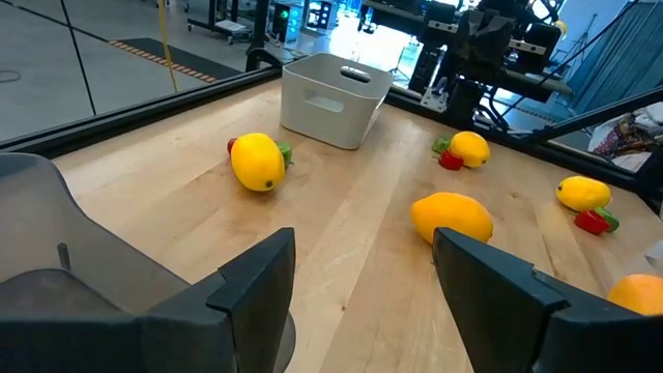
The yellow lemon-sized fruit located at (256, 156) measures 4.7 centimeters across.
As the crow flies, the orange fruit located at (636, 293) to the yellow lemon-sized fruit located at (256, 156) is 35.9 centimeters.
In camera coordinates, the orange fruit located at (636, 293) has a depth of 28.7 centimeters.
